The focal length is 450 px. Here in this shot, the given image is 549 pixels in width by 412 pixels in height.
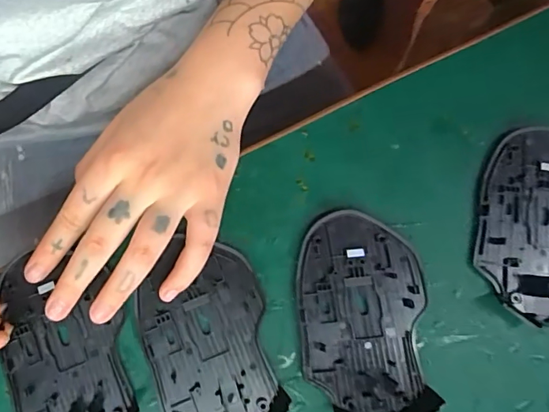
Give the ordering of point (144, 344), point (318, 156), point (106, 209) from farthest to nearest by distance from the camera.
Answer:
point (318, 156), point (144, 344), point (106, 209)

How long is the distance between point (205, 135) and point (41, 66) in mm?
137

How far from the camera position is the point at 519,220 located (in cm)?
30.8

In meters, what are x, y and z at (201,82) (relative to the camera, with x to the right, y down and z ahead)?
(-0.046, -0.076, 0.265)

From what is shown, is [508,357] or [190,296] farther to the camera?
[508,357]

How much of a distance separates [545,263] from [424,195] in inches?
2.98

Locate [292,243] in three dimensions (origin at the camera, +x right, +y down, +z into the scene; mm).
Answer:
(7, 21, 285)

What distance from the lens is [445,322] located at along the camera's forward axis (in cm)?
29.5

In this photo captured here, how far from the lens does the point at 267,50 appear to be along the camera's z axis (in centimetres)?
29.0

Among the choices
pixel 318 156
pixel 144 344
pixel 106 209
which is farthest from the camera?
pixel 318 156

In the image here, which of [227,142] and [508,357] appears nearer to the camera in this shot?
[227,142]

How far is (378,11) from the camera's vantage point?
1083mm

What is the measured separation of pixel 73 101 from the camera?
0.32m

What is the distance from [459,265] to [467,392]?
7.0 cm

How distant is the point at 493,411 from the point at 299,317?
0.390 feet

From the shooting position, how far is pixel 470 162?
311 millimetres

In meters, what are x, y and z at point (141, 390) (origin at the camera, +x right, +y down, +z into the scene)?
(-0.078, 0.104, 0.260)

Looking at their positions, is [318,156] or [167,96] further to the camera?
[318,156]

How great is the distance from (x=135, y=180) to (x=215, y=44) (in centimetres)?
10.3

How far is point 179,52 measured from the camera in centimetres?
33.9

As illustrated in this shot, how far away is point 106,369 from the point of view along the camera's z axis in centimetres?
25.8

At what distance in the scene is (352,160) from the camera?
0.30 meters

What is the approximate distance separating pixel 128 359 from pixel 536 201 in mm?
262
